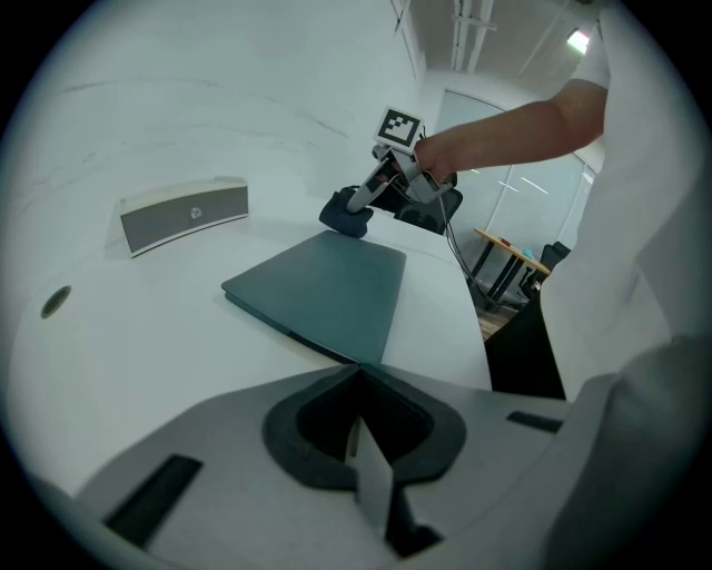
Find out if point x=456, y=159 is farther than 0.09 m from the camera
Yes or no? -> yes
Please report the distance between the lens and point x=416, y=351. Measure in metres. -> 0.129 m
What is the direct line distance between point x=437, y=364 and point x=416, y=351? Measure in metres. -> 0.021 m
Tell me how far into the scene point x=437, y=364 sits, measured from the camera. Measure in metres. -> 0.121 m
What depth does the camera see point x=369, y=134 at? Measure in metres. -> 0.786 m
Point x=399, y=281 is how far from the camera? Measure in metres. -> 0.195 m
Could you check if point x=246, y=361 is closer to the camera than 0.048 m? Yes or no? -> no
